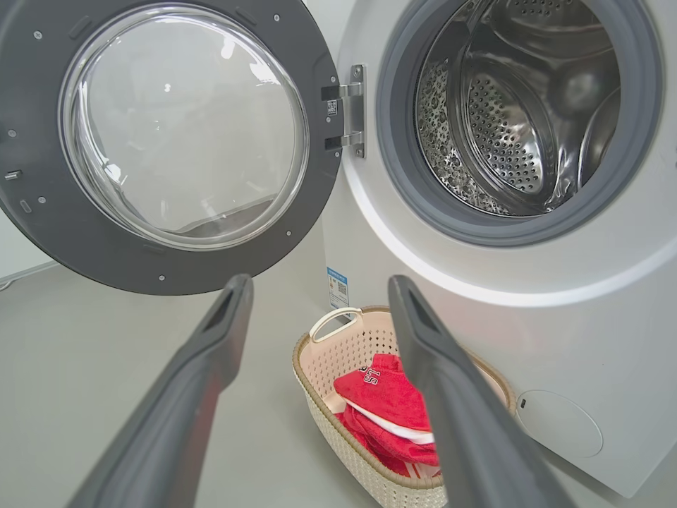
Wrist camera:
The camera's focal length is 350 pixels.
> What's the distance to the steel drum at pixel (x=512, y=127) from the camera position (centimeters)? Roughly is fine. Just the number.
70
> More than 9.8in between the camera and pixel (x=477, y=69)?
yes
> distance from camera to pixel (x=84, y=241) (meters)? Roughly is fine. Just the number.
0.40
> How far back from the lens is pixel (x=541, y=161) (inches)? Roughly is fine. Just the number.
27
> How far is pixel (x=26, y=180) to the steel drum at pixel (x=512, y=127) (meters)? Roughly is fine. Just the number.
0.77
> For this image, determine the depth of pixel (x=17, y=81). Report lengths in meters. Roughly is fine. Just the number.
0.32
